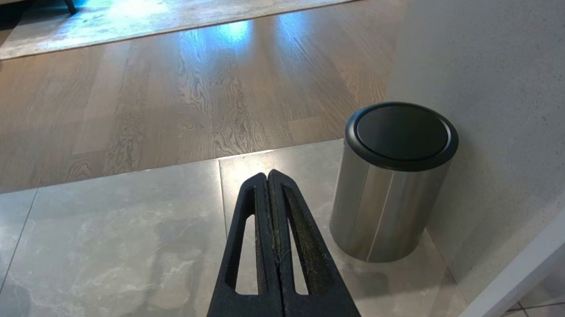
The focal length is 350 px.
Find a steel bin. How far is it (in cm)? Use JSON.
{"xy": [394, 185], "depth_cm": 63.0}
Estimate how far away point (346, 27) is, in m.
1.52
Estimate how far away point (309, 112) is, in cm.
117.0
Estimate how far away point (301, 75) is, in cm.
131.6
